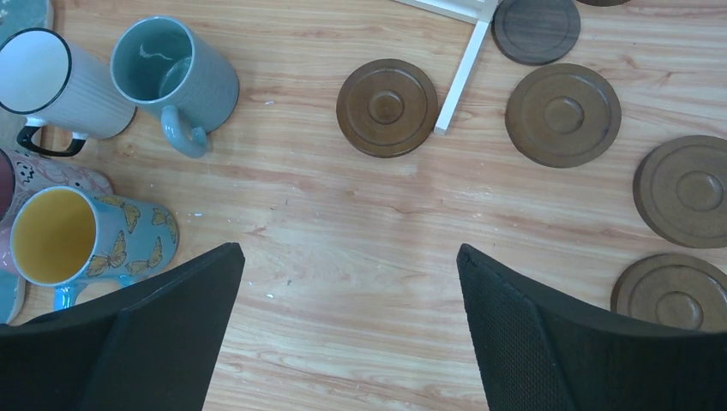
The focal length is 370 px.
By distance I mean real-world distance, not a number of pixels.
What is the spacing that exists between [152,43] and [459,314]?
16.87 inches

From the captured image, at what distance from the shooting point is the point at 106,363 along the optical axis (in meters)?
0.072

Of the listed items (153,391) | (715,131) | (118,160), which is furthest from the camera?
(118,160)

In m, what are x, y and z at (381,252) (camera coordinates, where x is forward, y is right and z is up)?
(0.388, 0.022, -0.051)

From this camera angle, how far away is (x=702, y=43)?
1.230 ft

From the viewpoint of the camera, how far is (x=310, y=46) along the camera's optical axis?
1.406ft

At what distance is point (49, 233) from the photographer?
34.2 centimetres

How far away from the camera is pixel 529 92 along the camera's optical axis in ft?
1.258

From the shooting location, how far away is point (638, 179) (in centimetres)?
36.1

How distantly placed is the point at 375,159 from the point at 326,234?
0.097 metres

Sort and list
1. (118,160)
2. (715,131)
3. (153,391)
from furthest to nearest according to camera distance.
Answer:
(118,160), (715,131), (153,391)

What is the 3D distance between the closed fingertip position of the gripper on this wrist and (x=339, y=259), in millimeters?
247

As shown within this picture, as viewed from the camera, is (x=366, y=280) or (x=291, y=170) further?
(x=291, y=170)

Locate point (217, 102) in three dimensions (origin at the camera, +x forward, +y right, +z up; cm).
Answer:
(39.8, -15.5, 11.0)

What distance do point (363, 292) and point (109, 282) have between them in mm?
294

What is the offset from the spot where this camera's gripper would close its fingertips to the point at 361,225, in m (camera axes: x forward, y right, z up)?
(0.246, 0.007, -0.004)

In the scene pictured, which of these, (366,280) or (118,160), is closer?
(366,280)

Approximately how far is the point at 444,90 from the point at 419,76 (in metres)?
0.031

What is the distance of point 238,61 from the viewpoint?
438 mm

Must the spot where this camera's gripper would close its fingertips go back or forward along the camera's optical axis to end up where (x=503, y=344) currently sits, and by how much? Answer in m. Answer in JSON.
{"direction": "back", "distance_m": 0.049}

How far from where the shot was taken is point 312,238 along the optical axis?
1.310ft

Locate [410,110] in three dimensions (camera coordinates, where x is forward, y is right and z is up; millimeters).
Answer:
(395, 54, 100)

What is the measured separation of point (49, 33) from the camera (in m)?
0.359

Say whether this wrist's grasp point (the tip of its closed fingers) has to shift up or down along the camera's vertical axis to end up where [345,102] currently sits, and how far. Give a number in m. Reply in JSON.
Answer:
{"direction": "up", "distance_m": 0.131}

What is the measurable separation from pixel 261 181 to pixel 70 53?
0.717 feet

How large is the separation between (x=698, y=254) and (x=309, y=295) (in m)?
0.384
